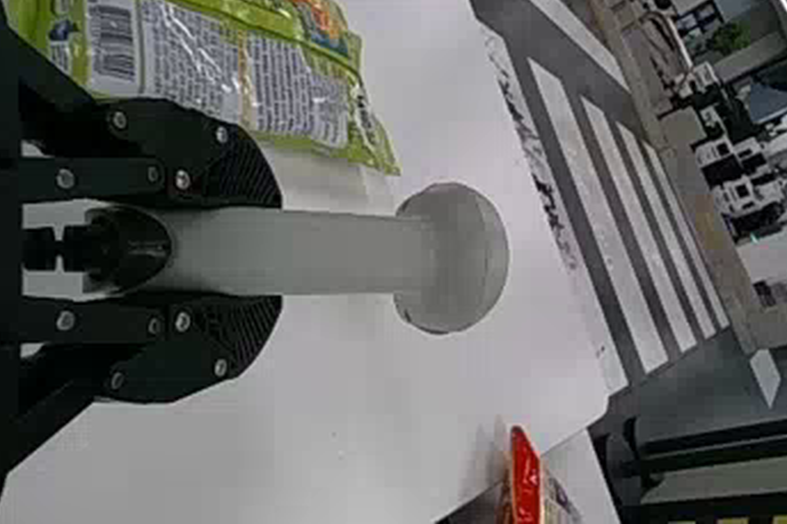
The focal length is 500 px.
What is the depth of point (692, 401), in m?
3.393
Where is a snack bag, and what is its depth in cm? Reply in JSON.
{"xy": [223, 44], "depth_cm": 26.8}
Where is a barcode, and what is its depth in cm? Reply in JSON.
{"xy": [110, 19], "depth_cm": 22.7}
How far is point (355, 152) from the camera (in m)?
0.345
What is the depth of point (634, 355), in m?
2.888
